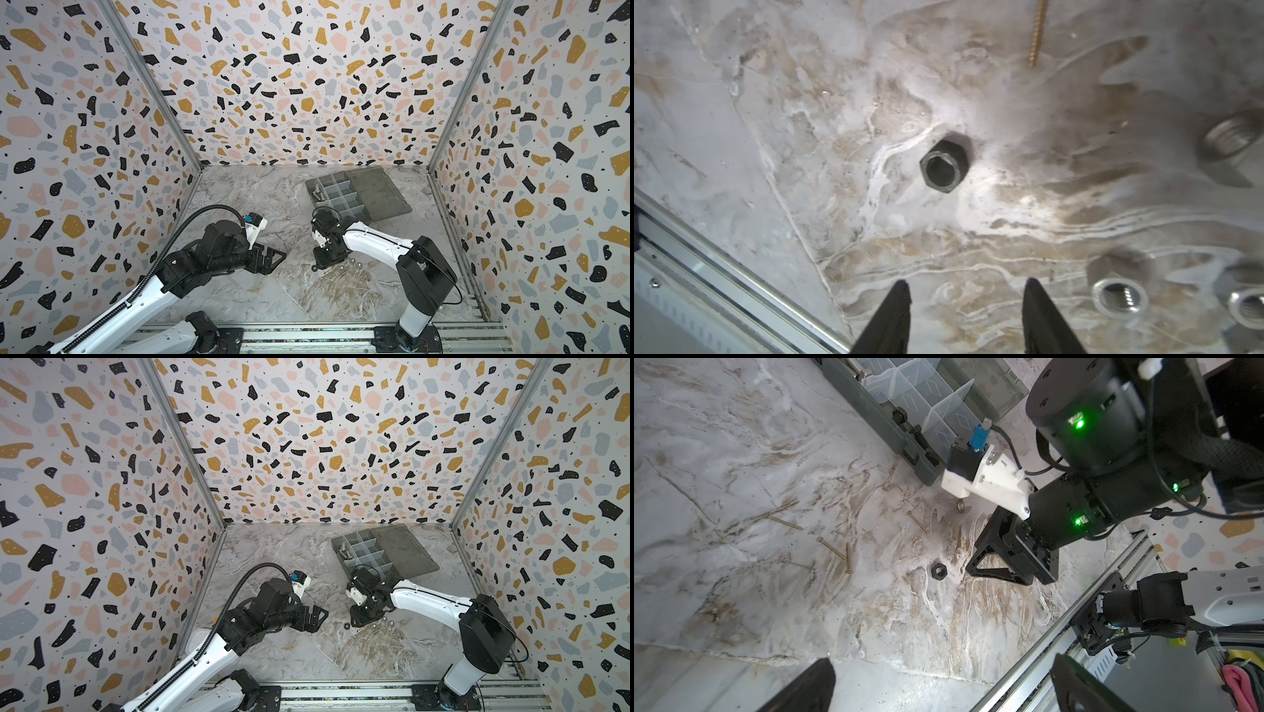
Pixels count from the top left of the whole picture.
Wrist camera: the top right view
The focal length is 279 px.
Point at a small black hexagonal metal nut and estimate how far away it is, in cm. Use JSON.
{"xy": [943, 167], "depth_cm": 13.4}
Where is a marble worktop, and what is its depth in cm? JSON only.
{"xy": [790, 61], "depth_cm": 15.0}
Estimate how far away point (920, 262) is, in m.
0.169
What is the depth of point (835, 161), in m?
0.163
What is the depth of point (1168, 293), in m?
0.133
